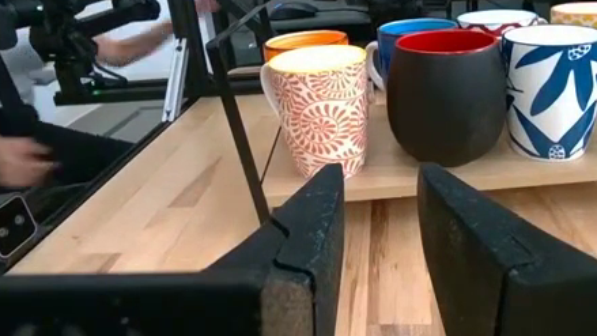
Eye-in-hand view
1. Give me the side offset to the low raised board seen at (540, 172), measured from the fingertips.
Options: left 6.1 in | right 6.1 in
right 6.1 in
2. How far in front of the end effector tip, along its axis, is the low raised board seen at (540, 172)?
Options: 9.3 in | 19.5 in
9.3 in
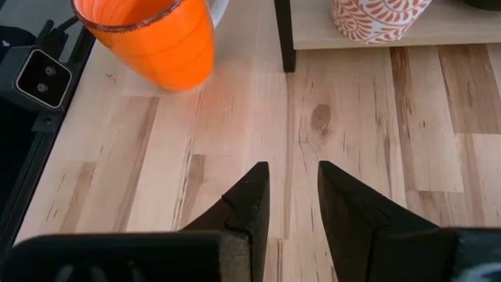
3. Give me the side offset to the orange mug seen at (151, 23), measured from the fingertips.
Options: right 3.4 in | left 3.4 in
left 3.4 in
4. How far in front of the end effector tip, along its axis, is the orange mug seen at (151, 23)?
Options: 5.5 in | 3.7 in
3.7 in
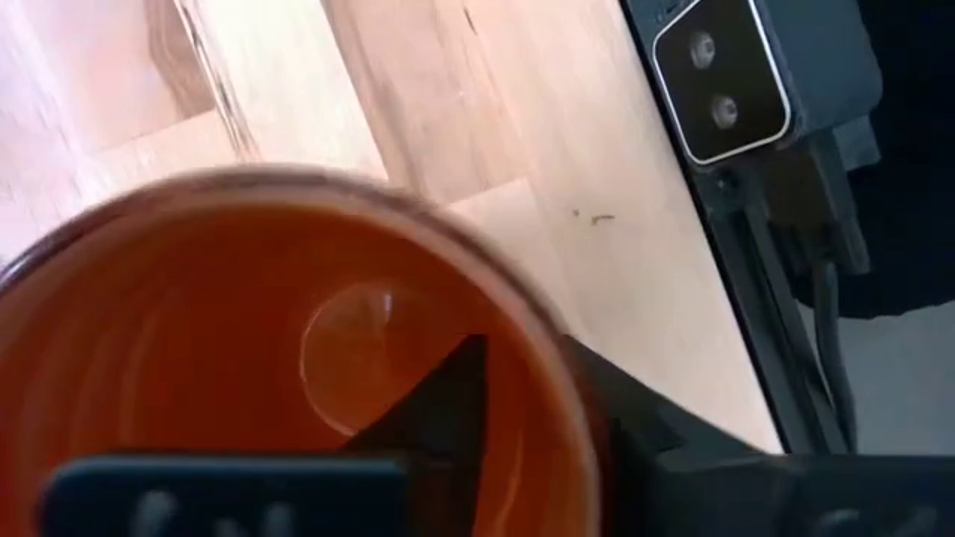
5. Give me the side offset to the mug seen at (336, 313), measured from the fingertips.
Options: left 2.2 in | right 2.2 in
left 2.2 in
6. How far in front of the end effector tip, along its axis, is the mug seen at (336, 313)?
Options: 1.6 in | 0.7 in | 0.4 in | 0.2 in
1.6 in
